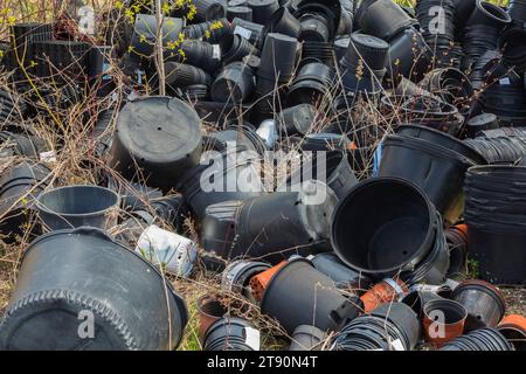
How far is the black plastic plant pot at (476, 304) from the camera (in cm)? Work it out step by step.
Opposite edges: (452, 298), (504, 298)
Real span ≈ 27.0 cm
Apparent span = 504 − 452 = 52 px
Focal length ≈ 750 px
Distance = focal length × real span ÷ apparent span = 750 × 27.0 ÷ 52 = 389.4 cm
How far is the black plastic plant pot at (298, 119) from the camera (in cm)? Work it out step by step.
Opposite edges: (275, 119), (314, 119)
Real span ≈ 32.0 cm
Apparent span = 314 − 275 = 39 px
Distance = focal length × real span ÷ apparent span = 750 × 32.0 ÷ 39 = 615.4 cm
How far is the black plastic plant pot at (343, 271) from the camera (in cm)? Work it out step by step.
Opposite edges: (311, 255), (364, 290)
Real span ≈ 35.1 cm
Apparent span = √((364 − 311)² + (290 − 255)²) = 64 px
Distance = focal length × real span ÷ apparent span = 750 × 35.1 ÷ 64 = 411.3 cm
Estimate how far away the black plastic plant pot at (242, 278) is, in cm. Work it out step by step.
Opposite edges: (221, 285), (271, 266)
Real span ≈ 29.2 cm
Apparent span = √((271 − 221)² + (285 − 266)²) = 53 px
Distance = focal length × real span ÷ apparent span = 750 × 29.2 ÷ 53 = 413.2 cm
